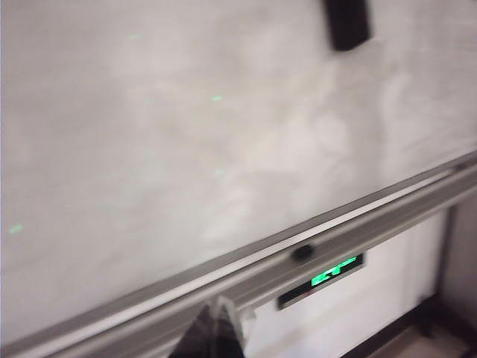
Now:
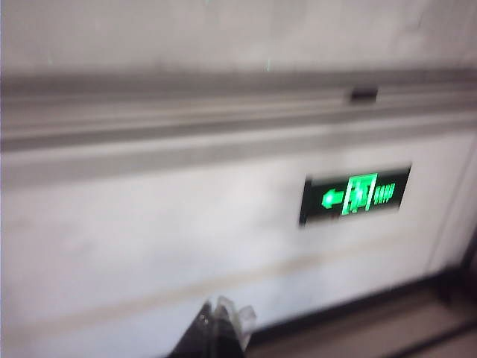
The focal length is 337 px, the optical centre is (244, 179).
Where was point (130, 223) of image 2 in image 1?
out of view
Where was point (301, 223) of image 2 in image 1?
[278, 306]
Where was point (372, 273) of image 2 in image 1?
[354, 328]
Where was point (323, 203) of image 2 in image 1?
hidden
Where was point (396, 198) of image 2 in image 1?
[360, 259]
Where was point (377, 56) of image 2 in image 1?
[309, 215]
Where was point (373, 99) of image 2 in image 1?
[313, 253]
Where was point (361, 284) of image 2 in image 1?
[346, 340]
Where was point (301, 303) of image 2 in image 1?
out of view
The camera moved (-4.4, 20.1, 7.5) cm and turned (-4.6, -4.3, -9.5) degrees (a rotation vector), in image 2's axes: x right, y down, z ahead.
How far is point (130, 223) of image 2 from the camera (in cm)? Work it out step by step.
Same point in image 1: out of view, so can't triangulate
Estimated depth ≈ 79.5 cm
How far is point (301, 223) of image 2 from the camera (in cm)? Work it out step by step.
Same point in image 1: (278, 306)
Lens distortion: small
With the camera's turn undone = (278, 306) rotated by (4.6, 4.3, 9.5) degrees = (283, 283)
Parallax in y = 283 − 223 = 60 px
Pixels from centre = 283 − 179 = 104 px
Depth = (focal length × move down − pixels from centre × move ahead) ÷ parallax = (337 × 20.1 − 104 × 7.5) ÷ 60 = (6773.7 − 780) ÷ 60 = 5993.7 ÷ 60 = 99.9 cm
